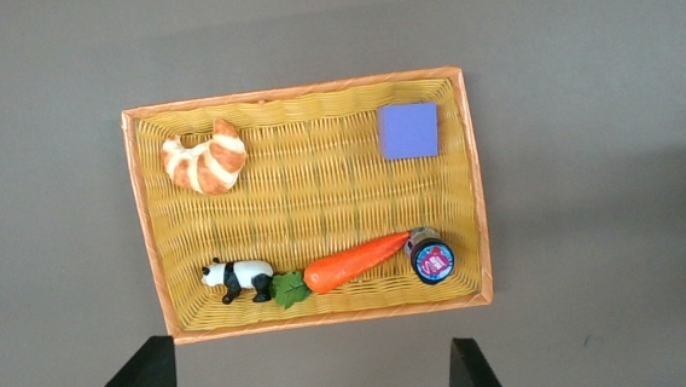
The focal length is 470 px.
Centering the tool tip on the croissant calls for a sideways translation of 14.7cm left.
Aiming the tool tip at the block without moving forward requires 8.3cm right and 10.0cm up.
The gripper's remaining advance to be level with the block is 37.7cm.
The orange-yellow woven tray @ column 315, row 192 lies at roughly 60.1cm from the camera.
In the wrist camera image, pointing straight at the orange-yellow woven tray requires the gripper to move up.
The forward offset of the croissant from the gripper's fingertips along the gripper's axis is 39.1cm.
